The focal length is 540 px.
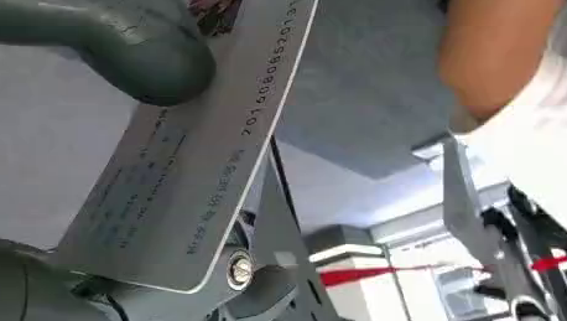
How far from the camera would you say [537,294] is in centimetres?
181.7

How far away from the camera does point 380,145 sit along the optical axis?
145.30 inches

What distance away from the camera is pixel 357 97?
2.793 m

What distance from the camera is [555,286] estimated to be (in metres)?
1.882

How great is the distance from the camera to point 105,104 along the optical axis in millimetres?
2082

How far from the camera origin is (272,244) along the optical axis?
38.48 inches

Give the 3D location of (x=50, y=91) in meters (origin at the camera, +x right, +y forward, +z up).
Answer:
(-0.867, 1.876, 0.259)

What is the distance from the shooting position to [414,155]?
4087 millimetres

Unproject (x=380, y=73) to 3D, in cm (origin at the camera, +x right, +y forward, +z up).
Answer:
(43.9, 261.5, 40.7)

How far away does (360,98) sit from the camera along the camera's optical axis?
9.284ft

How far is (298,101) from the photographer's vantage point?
2.635m
